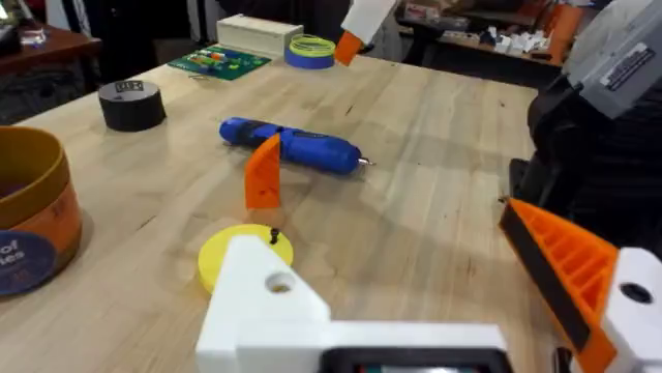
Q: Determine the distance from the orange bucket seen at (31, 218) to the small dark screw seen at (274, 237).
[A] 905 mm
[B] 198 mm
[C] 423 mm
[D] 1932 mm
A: B
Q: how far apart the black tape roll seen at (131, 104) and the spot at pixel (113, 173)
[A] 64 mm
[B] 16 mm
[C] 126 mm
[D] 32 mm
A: C
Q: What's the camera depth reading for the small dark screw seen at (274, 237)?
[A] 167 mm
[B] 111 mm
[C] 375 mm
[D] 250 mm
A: C
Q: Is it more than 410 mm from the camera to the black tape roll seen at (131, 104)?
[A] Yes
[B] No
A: A
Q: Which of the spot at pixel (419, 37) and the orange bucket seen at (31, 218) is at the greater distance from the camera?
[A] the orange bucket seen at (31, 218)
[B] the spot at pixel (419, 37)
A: B
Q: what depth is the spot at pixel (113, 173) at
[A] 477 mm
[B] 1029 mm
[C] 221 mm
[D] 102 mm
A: A
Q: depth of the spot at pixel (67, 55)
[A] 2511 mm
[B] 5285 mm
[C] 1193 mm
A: C
